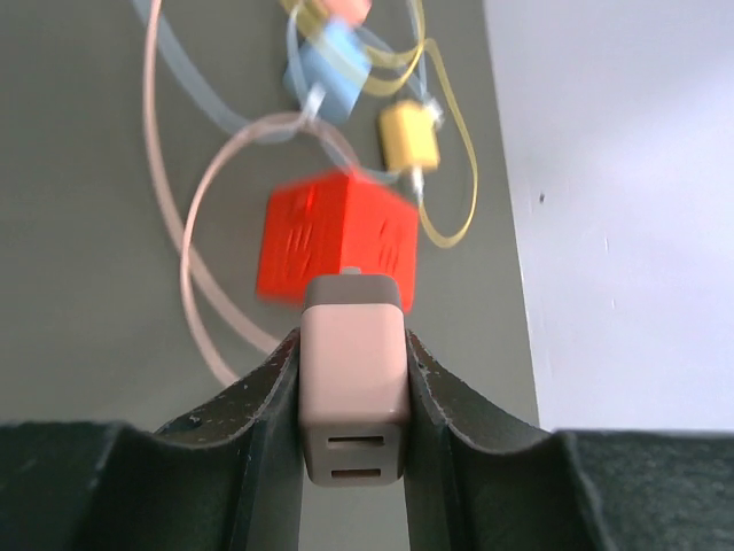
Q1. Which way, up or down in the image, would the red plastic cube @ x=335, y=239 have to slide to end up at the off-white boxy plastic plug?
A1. Down.

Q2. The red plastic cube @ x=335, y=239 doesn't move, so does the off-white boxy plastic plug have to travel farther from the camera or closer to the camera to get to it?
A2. Farther.

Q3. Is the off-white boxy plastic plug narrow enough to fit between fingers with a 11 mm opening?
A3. No.

